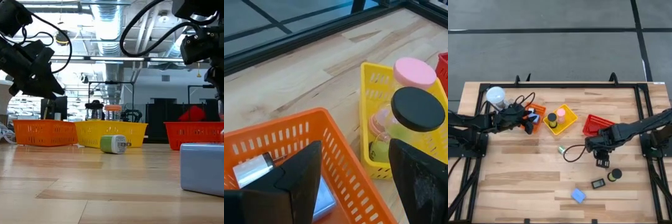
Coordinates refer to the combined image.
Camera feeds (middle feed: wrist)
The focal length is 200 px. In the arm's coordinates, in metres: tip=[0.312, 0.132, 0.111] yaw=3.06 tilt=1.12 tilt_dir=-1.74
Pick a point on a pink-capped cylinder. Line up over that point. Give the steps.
Pink-capped cylinder: pixel (414, 73)
Going straight down, the gripper lands at: (332, 208)
Offset right in the picture ≈ 0.068 m
Offset up in the picture ≈ 0.106 m
Picture right, in the arm's axes = (cos(yaw), sin(yaw)) = (cos(3.06), sin(3.06)) = (-0.997, 0.082)
Picture up, in the arm's axes = (-sin(yaw), cos(yaw)) = (-0.082, -0.997)
Move = offset right × picture right + offset up × picture up = 0.068 × (-0.997, 0.082) + 0.106 × (-0.082, -0.997) = (-0.076, -0.100) m
Target = tip + move = (0.312, 0.132) + (-0.076, -0.100) = (0.236, 0.032) m
Distance to move = √((-0.076)² + (-0.100)²) = 0.126 m
Lined up before the move (within 0.02 m)? 0.126 ≥ 0.02, so no
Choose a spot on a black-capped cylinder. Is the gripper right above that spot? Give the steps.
Black-capped cylinder: pixel (417, 109)
Going straight down, the gripper lands at: (332, 208)
Offset right in the picture ≈ 0.058 m
Offset up in the picture ≈ 0.058 m
Picture right, in the arm's axes = (cos(yaw), sin(yaw)) = (cos(3.06), sin(3.06)) = (-0.997, 0.082)
Picture up, in the arm's axes = (-sin(yaw), cos(yaw)) = (-0.082, -0.997)
Move = offset right × picture right + offset up × picture up = 0.058 × (-0.997, 0.082) + 0.058 × (-0.082, -0.997) = (-0.063, -0.053) m
Target = tip + move = (0.312, 0.132) + (-0.063, -0.053) = (0.249, 0.079) m
Distance to move = √((-0.063)² + (-0.053)²) = 0.082 m
Lined up (within 0.02 m)? 0.082 ≥ 0.02, so no
